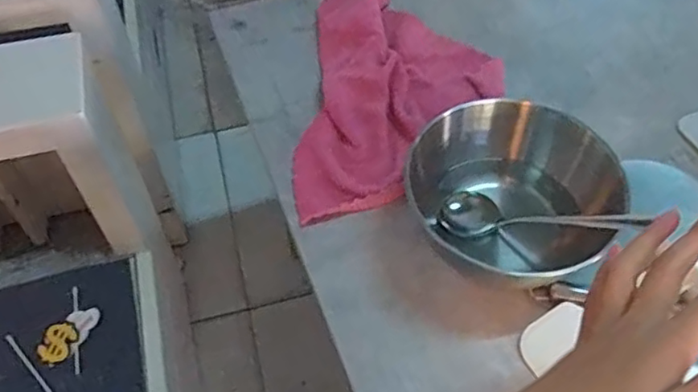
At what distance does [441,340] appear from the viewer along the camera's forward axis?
0.464 meters

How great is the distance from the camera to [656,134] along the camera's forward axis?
56.4 cm

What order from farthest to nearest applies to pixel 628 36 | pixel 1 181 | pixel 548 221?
1. pixel 1 181
2. pixel 628 36
3. pixel 548 221

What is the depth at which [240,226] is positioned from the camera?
3.561 feet

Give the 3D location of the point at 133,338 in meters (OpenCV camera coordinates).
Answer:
(-0.237, 0.157, 0.678)

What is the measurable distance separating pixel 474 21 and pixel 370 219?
296 mm

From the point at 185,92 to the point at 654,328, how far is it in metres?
1.081

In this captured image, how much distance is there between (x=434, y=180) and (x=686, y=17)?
380 mm

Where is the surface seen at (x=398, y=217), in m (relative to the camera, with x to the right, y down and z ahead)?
(0.041, 0.018, 0.516)

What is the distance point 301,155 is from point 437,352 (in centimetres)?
21.5

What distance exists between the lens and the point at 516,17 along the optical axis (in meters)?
0.686

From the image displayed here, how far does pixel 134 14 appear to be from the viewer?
43.45 inches

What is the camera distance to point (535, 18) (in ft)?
2.236

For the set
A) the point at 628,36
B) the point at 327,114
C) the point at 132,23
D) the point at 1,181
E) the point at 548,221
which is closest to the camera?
the point at 548,221

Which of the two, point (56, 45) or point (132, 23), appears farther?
point (132, 23)

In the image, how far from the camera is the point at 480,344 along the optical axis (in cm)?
45.9

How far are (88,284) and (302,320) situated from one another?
14.49 inches

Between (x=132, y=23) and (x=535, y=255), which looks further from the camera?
(x=132, y=23)

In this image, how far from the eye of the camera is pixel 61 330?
661 millimetres

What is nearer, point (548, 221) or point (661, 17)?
point (548, 221)

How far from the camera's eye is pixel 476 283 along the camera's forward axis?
18.86 inches

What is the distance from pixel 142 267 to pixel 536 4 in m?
0.540

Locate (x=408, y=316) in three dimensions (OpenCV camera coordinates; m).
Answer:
(0.045, 0.092, 0.473)
